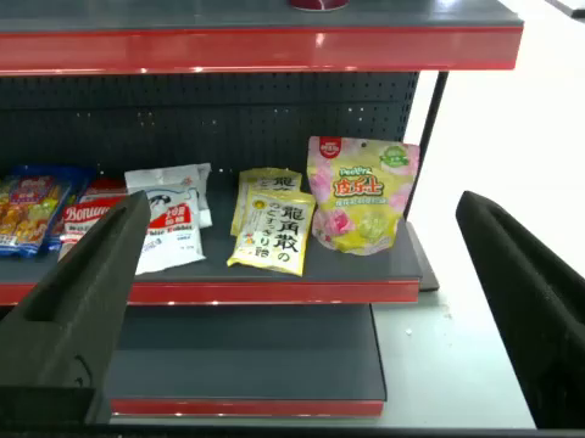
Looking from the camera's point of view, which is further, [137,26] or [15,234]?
[15,234]

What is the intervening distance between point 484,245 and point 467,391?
1198 mm

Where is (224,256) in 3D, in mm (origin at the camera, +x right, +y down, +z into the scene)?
(-120, 67, 720)

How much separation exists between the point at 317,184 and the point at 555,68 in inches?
94.29

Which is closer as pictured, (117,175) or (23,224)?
(23,224)

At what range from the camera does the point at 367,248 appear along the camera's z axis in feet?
2.390

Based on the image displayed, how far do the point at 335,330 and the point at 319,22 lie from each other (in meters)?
0.856

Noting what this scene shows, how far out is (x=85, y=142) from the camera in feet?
2.698

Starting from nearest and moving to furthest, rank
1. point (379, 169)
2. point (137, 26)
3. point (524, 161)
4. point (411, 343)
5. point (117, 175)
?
point (137, 26)
point (379, 169)
point (117, 175)
point (411, 343)
point (524, 161)

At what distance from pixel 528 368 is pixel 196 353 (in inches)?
40.15

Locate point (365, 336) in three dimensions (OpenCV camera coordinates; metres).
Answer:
(0.192, 0.313, 1.083)

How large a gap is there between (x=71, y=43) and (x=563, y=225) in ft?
5.828

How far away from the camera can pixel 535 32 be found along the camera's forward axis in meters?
2.704

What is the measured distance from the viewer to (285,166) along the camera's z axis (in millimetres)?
890

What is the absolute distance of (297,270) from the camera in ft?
2.274

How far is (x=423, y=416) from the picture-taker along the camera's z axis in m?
1.079

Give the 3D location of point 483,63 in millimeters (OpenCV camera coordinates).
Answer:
(188, -154, 409)

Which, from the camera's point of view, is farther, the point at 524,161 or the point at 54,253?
the point at 524,161

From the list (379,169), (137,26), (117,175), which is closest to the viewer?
(137,26)

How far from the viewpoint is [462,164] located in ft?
6.006

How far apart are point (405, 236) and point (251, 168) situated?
1.162ft

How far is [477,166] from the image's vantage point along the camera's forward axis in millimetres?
1832

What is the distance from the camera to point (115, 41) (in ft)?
1.253
